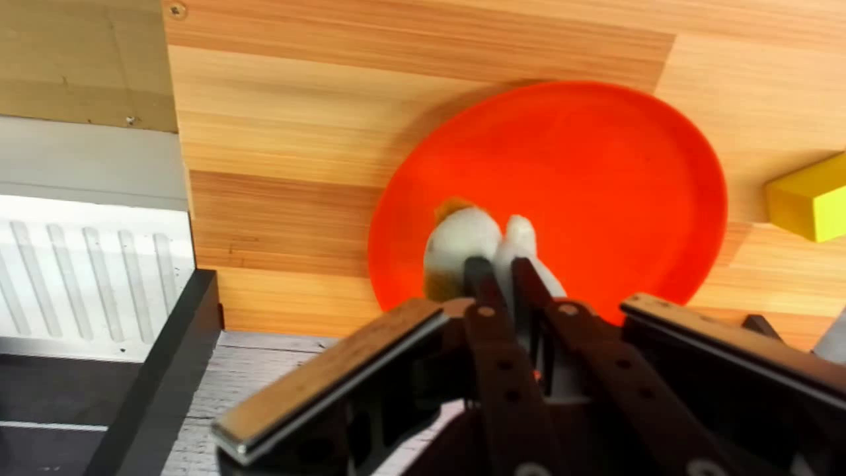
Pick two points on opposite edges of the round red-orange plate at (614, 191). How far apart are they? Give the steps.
Real size ≈ 18.0 cm
Edges: (383, 190), (726, 210)
Apparent size = √((726 − 383)² + (210 − 190)²) = 344 px
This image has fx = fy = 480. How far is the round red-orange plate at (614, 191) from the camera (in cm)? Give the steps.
Depth = focal length × real size ÷ apparent size = 480 × 18.0 ÷ 344 = 25.1 cm
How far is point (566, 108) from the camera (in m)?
0.232
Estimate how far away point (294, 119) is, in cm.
23.7
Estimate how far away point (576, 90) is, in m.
0.225
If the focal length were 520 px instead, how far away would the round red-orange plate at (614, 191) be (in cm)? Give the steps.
Depth = focal length × real size ÷ apparent size = 520 × 18.0 ÷ 344 = 27.2 cm
